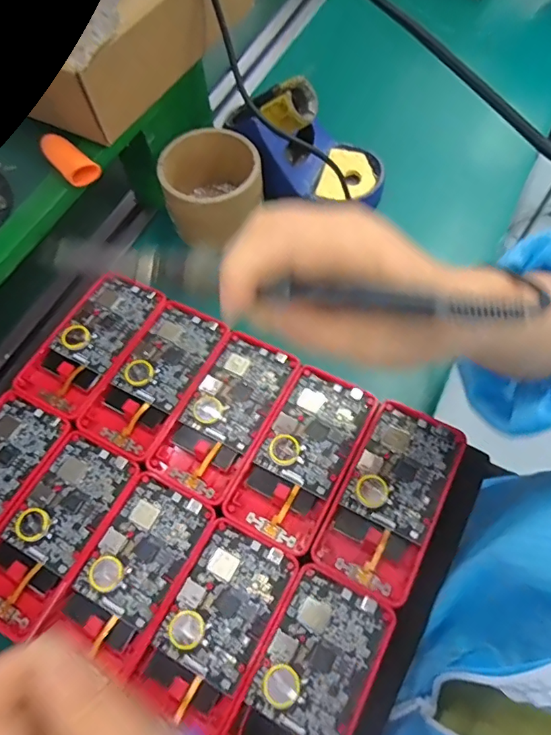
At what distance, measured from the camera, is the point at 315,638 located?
0.288 metres

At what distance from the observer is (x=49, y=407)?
362 millimetres

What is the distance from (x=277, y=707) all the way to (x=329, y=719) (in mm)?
29

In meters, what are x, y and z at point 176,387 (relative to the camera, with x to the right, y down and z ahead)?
(-0.073, 0.015, 0.365)

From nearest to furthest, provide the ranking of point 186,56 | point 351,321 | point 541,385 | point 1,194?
point 351,321
point 541,385
point 1,194
point 186,56

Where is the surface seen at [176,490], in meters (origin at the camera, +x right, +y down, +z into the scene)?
(-0.066, 0.082, 0.331)

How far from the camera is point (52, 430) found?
0.357 meters

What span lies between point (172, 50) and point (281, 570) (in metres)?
0.373

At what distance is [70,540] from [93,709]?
0.176 meters

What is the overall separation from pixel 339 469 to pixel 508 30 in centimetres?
60.8

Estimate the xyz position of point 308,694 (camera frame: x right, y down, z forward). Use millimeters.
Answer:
(19, 182, 276)

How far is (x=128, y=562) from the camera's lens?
0.312 m

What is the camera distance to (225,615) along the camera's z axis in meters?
0.296

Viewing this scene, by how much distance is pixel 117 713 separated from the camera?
0.163 metres

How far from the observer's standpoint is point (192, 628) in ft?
0.959

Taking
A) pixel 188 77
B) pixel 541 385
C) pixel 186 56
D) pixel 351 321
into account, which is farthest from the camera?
pixel 188 77

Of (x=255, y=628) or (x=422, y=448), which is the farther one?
(x=422, y=448)

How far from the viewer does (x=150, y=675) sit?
28.4cm

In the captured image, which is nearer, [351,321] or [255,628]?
[351,321]

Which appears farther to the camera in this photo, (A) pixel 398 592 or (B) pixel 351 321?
(A) pixel 398 592

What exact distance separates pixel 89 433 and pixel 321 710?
0.742ft

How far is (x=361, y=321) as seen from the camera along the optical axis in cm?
21.3

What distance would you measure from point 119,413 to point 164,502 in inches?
3.04
